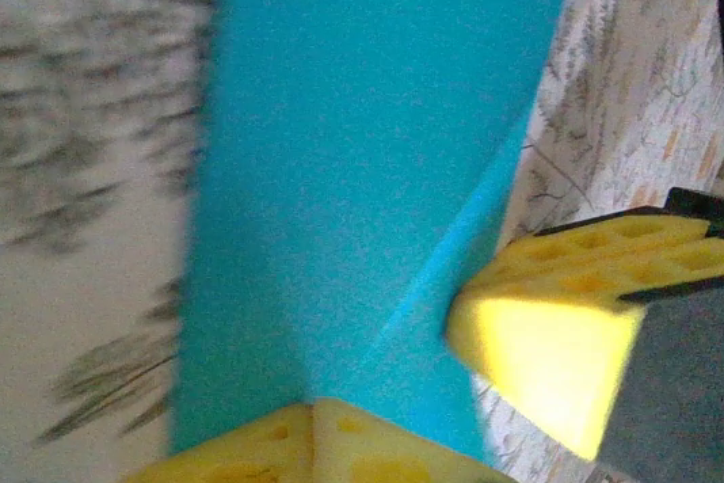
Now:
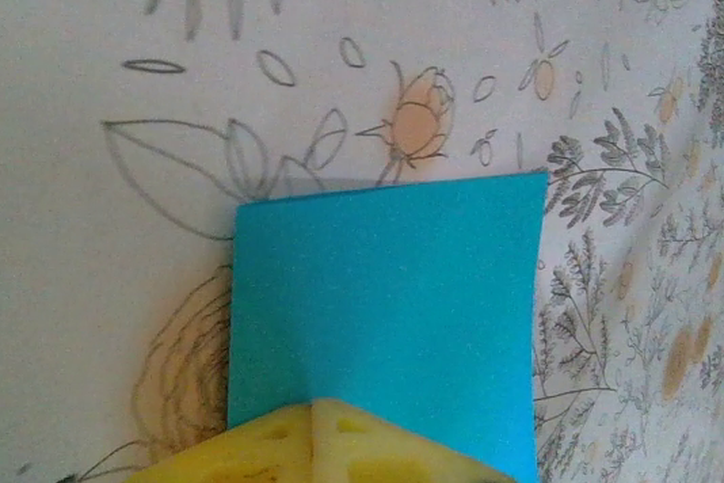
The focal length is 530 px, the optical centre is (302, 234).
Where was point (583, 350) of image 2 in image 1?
[586, 136]
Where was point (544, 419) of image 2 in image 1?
[547, 191]
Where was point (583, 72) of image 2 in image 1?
out of view
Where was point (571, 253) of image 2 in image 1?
out of view
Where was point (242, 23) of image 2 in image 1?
out of view
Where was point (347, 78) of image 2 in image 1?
out of view
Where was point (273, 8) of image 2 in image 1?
out of view
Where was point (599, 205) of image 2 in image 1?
out of view
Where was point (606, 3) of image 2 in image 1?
out of view
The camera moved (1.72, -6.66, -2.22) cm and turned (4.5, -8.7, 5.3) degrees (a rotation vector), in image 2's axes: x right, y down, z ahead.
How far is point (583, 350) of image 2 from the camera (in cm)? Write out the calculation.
Same point in image 1: (586, 136)
Lens distortion: small
Corrected for the turn = (586, 136) rotated by (-4.5, 8.7, -5.3) degrees = (685, 139)
Parallax in y = 139 - 350 = -211 px
Pixels from centre = 139 - 234 = -95 px
Depth = (focal length × move down - pixels from centre × move ahead) / parallax = (530 × (-6.66) - (-95) × (-2.22)) / (-211) = (-3529.8 - 210.9) / (-211) = -3740.7 / (-211) = 17.7 cm
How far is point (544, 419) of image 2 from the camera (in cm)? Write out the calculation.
Same point in image 1: (547, 191)
Lens distortion: small
Corrected for the turn = (547, 191) rotated by (-4.5, 8.7, -5.3) degrees = (648, 203)
Parallax in y = 203 - 419 = -216 px
Pixels from centre = 203 - 234 = -31 px
Depth = (focal length × move down - pixels from centre × move ahead) / parallax = (530 × (-6.66) - (-31) × (-2.22)) / (-216) = (-3529.8 - 68.82) / (-216) = -3598.62 / (-216) = 16.7 cm
